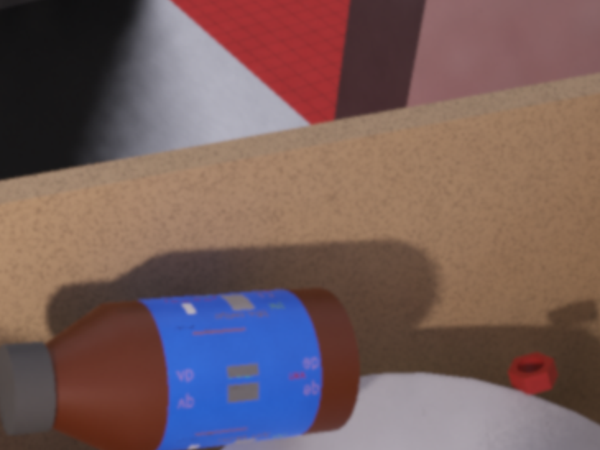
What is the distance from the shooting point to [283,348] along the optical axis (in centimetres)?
37.3

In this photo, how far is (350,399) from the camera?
38.6 cm

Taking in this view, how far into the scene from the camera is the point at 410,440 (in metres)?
0.441

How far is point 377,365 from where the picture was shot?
1.649ft
